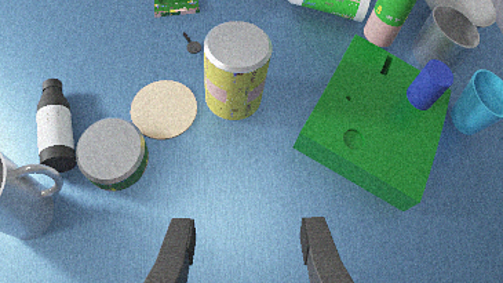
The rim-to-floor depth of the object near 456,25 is 7.6 centimetres.
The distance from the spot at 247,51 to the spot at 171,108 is 13.9 centimetres.
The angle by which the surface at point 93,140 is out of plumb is 90°.
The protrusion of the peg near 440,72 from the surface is 5.9 centimetres.
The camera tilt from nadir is 26°.
